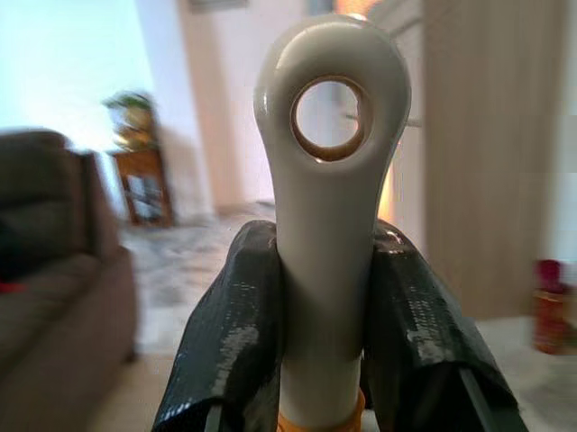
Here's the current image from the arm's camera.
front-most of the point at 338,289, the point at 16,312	the point at 338,289
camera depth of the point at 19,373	83 centimetres
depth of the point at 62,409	93 centimetres
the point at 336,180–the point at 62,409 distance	116 centimetres
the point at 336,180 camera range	7 centimetres
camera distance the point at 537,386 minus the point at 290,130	98 centimetres
